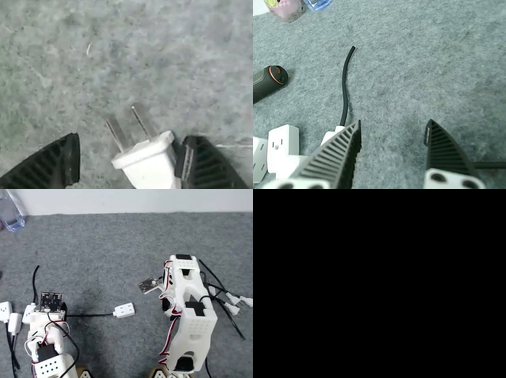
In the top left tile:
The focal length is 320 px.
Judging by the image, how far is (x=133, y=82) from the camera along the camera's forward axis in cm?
12.9

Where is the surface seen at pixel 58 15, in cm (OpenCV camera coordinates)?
(-2.9, -3.4, 13.5)

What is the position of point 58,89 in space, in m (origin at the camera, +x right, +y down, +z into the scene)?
(-0.031, -0.002, 0.145)

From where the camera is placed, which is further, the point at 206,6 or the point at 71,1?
the point at 71,1

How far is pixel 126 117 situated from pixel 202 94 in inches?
1.27

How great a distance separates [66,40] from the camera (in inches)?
5.38

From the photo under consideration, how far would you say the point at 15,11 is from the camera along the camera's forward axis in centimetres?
14.4

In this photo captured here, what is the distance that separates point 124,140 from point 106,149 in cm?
1.1

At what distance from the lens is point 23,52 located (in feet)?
0.486

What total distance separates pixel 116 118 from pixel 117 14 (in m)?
0.043

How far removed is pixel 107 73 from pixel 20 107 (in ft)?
0.178

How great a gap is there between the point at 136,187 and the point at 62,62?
0.062 m

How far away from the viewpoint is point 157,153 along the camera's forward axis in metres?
0.125

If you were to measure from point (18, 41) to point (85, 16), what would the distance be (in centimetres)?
3.9

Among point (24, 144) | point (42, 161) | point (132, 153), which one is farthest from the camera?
point (24, 144)

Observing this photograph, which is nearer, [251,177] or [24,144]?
[251,177]

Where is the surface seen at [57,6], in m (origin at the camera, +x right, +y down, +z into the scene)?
(-0.029, -0.038, 0.134)

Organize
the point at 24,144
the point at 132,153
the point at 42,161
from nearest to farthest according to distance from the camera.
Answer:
the point at 42,161 → the point at 132,153 → the point at 24,144

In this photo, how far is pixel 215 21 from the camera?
0.110m

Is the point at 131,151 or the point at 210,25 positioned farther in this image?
the point at 131,151

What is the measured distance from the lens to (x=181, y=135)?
126 mm

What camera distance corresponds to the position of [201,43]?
0.374 feet

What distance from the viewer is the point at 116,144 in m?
0.139
